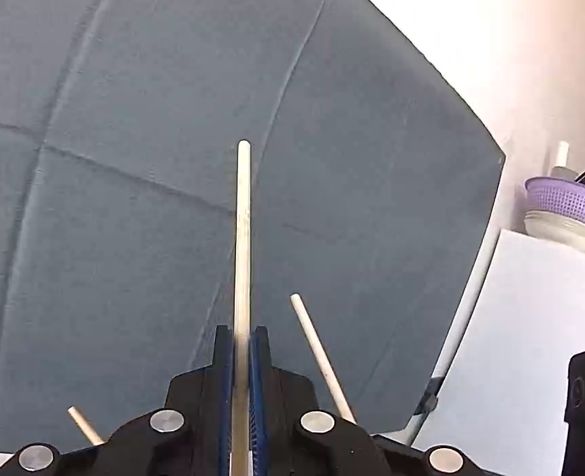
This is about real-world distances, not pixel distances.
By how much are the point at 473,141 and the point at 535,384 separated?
1.662 feet

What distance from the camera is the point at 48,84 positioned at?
267 millimetres

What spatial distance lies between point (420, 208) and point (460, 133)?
0.164 meters

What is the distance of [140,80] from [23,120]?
104mm

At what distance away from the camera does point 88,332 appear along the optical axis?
1.113 feet

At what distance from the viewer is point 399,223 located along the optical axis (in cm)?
59.8

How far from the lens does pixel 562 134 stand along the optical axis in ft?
3.556

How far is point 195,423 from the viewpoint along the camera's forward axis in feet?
0.259

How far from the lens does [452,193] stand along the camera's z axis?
2.253ft

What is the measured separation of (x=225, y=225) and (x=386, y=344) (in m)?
0.390

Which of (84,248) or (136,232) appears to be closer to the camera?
(84,248)

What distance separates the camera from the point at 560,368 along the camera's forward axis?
2.303ft

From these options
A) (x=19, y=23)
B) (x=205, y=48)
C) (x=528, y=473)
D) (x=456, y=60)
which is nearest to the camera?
(x=19, y=23)

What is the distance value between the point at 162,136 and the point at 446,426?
2.796 feet

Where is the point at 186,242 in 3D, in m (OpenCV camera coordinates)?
(-0.099, 0.004, 0.382)

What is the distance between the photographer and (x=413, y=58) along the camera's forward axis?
1.760 feet

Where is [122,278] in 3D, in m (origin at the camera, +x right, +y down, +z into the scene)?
(-0.151, 0.036, 0.349)

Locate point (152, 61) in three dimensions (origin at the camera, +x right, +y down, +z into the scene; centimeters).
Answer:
(-11.5, -15.0, 31.8)

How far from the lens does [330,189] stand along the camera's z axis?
1.606 feet

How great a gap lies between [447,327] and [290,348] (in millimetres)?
450

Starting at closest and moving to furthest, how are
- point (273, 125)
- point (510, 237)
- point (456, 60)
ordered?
point (273, 125), point (456, 60), point (510, 237)

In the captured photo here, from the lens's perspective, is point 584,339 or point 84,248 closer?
point 84,248

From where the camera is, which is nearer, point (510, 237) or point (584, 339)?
point (584, 339)
